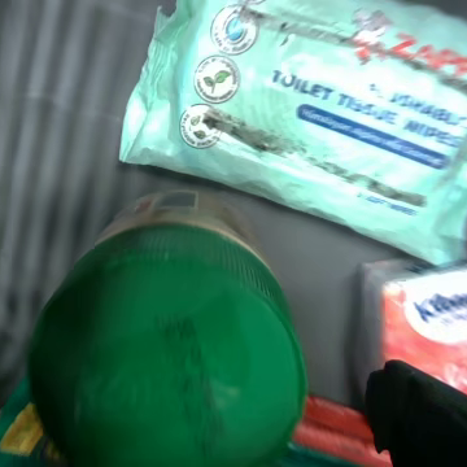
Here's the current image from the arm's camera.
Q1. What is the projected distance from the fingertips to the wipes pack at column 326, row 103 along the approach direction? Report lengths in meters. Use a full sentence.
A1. For the fingertips to be even with the wipes pack at column 326, row 103, the arm must advance 0.063 m.

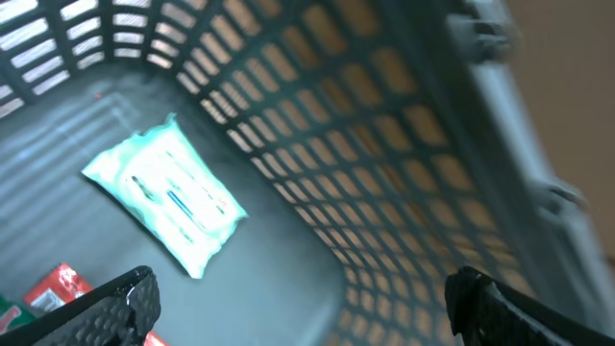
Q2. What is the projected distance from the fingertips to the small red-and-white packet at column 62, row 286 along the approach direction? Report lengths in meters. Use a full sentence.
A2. For the fingertips to be even with the small red-and-white packet at column 62, row 286, the arm must advance 0.102 m.

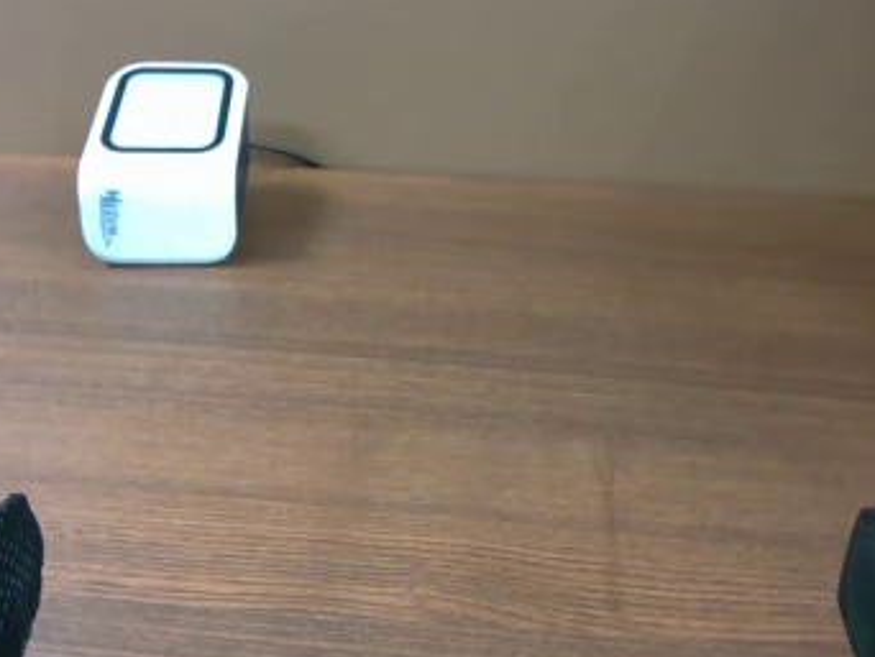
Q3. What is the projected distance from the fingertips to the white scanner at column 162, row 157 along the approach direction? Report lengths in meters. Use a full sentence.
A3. For the fingertips to be even with the white scanner at column 162, row 157, the arm must advance 0.384 m.

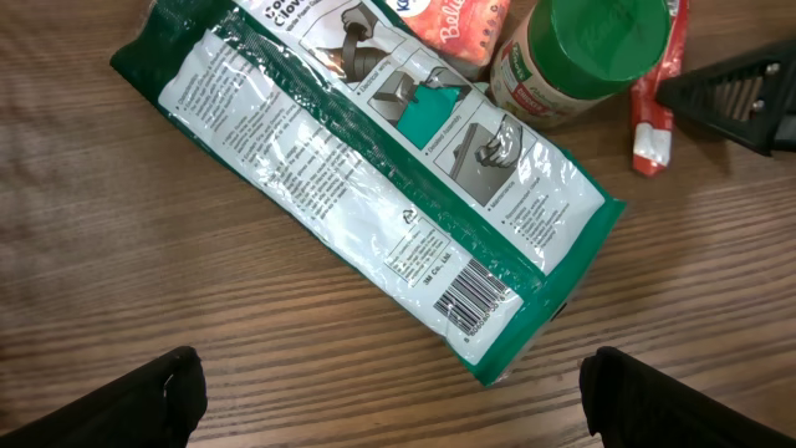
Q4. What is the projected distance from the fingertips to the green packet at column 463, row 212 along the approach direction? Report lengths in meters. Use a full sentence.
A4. For the fingertips to be even with the green packet at column 463, row 212, the arm must advance 0.134 m.

